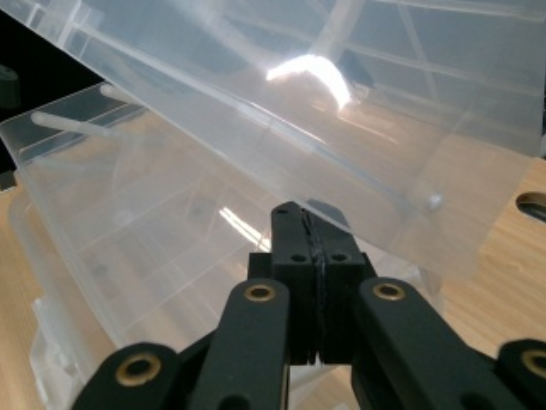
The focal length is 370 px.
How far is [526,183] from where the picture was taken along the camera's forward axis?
0.42 m

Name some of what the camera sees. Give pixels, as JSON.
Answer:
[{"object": "box", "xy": [169, 212]}]

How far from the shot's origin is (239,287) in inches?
2.85

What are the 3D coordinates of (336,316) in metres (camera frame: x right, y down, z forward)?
(0.014, 0.024, 0.080)

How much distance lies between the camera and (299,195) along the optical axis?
95mm

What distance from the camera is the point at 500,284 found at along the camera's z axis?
330 millimetres

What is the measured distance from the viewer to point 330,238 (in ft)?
0.30

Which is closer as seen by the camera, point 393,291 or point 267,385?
point 267,385

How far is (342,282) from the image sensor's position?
3.12 inches

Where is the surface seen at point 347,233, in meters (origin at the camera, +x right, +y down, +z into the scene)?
(0.019, 0.007, 0.093)

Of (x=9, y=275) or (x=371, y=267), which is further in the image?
(x=9, y=275)

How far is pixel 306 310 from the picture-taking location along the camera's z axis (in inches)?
3.15

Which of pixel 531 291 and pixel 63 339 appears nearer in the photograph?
pixel 63 339

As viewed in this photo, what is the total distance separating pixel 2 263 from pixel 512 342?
19.09 inches

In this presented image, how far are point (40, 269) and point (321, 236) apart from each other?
0.859 ft

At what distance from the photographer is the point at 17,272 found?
394 mm

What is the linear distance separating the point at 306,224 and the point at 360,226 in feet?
0.06

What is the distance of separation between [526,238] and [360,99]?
0.36 metres
